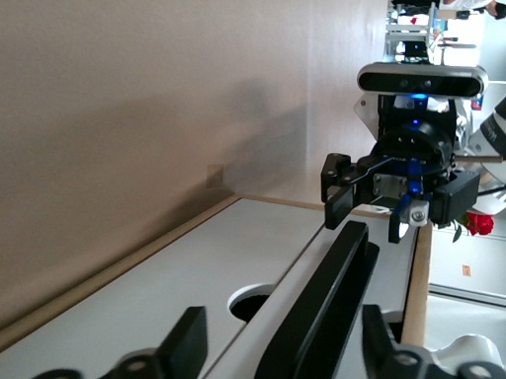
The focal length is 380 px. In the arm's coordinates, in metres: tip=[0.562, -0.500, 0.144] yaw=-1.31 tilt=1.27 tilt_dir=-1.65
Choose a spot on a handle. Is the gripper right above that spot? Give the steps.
Handle: at (330, 290)
Where the gripper would land: (34, 261)
Offset right in the picture ≈ 0.037 m
Offset up in the picture ≈ -0.011 m
Picture right, in the arm's axes = (cos(yaw), sin(yaw)) = (cos(-1.31), sin(-1.31)) = (0.258, -0.966)
Picture up, in the arm's axes = (-sin(yaw), cos(yaw)) = (0.966, 0.258)
Move = offset right × picture right + offset up × picture up = 0.037 × (0.258, -0.966) + (-0.011) × (0.966, 0.258) = (-0.001, -0.039) m
Target = tip + move = (0.562, -0.500) + (-0.001, -0.039) = (0.561, -0.539) m
Distance to move = √((-0.001)² + (-0.039)²) = 0.039 m
Lined up (within 0.02 m)? 0.039 ≥ 0.02, so no
